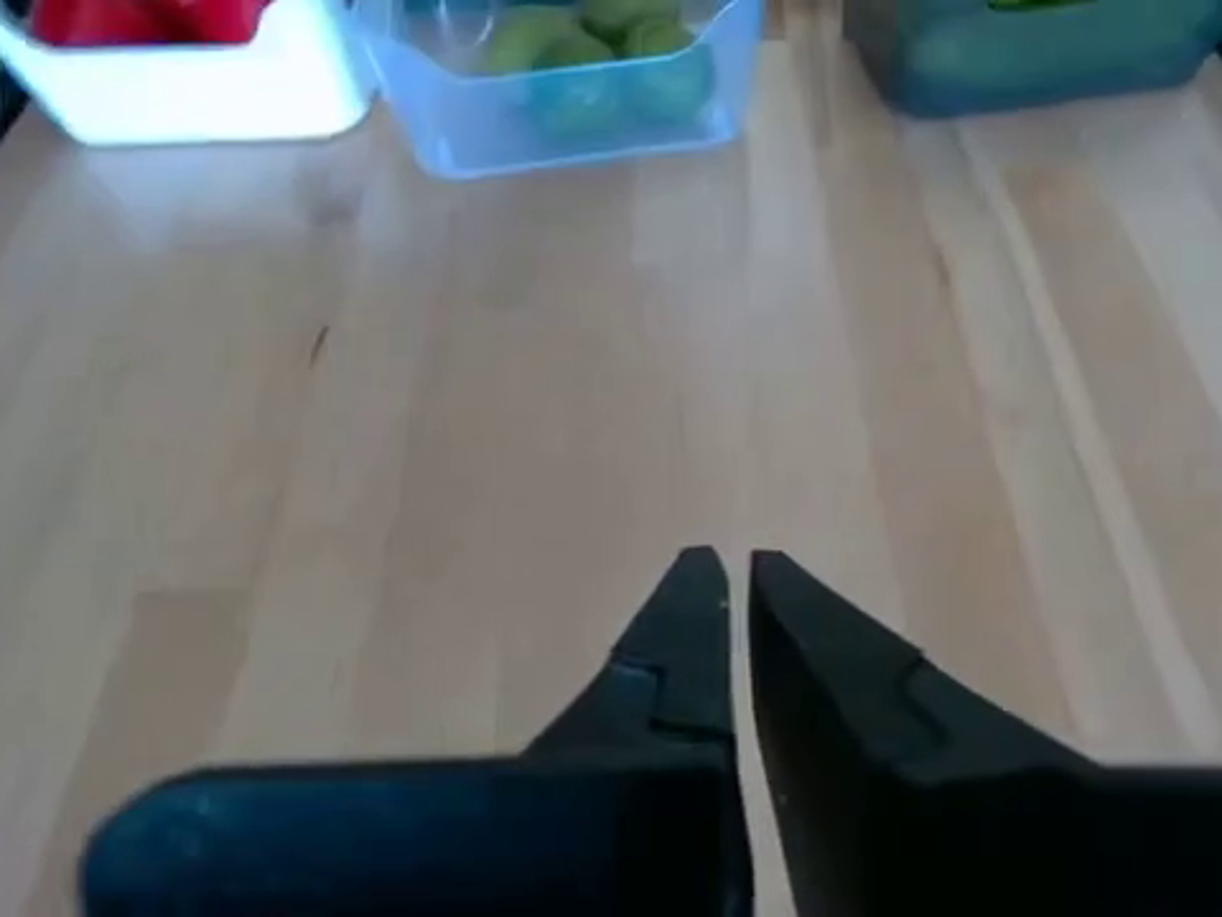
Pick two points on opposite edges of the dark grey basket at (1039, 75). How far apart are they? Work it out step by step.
Real size ~ 18.0 cm
Edges: (861, 58), (1205, 58)
Size in pixels = 1205 - 861 = 344 px
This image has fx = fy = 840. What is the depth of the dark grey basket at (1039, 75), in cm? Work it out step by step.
Depth = focal length * real size / size in pixels = 840 * 18.0 / 344 = 44.0 cm
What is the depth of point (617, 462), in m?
0.332
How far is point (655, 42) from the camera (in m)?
0.428
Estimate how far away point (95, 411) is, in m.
0.361
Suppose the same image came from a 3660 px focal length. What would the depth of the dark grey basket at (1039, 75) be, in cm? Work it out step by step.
Depth = focal length * real size / size in pixels = 3660 * 18.0 / 344 = 191.5 cm
